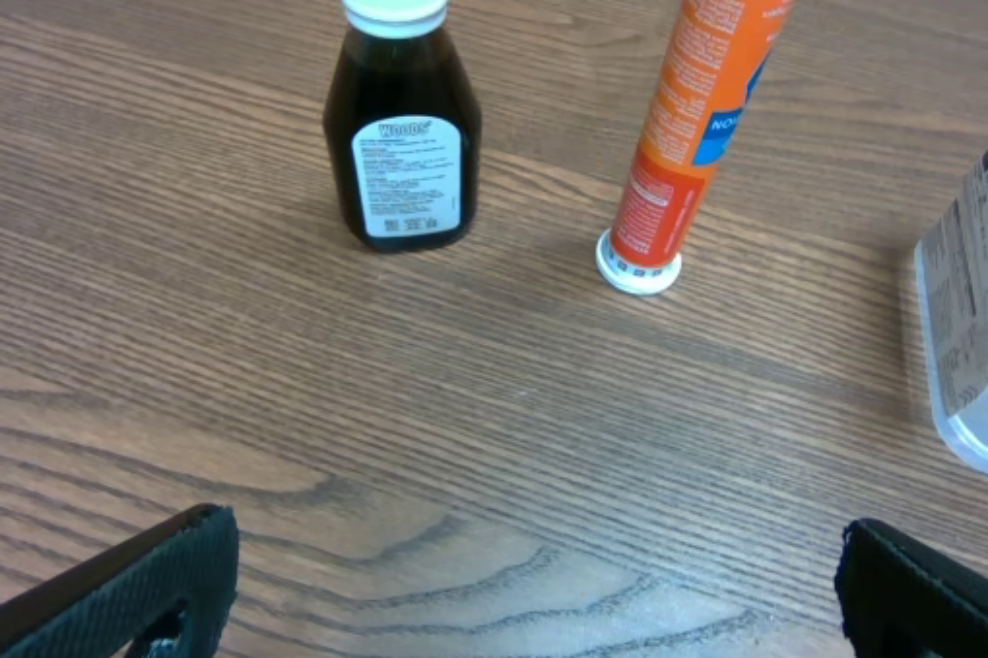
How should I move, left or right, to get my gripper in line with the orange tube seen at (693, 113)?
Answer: right
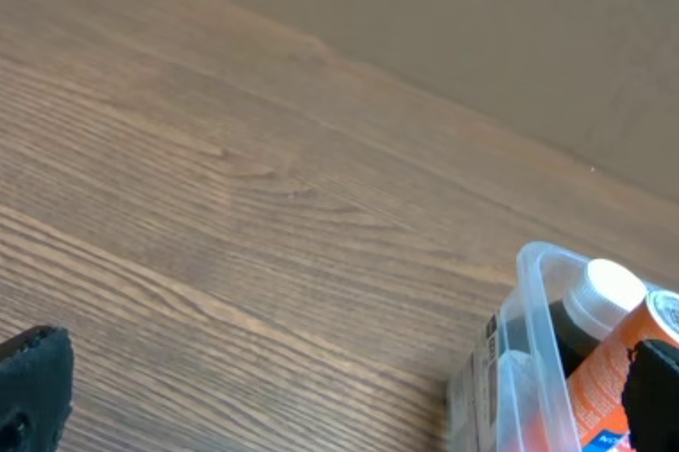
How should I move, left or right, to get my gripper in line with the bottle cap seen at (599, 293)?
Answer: right
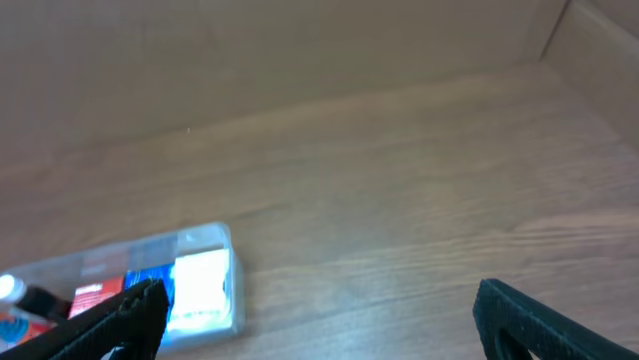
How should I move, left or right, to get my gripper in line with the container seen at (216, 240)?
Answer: left
